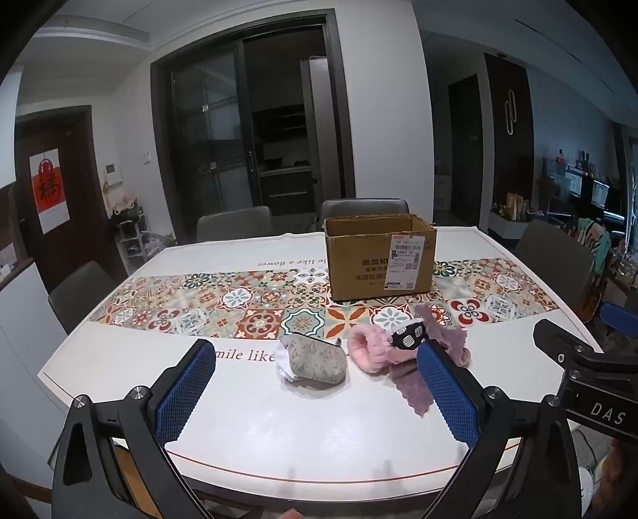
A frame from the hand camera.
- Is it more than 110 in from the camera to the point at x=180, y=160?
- no
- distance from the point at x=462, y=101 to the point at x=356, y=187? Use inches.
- 98.9 in
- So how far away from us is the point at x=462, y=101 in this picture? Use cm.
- 227.3 cm
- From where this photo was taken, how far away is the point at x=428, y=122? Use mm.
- 1320 mm
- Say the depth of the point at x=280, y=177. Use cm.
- 342.1 cm
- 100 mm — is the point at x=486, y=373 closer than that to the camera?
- no
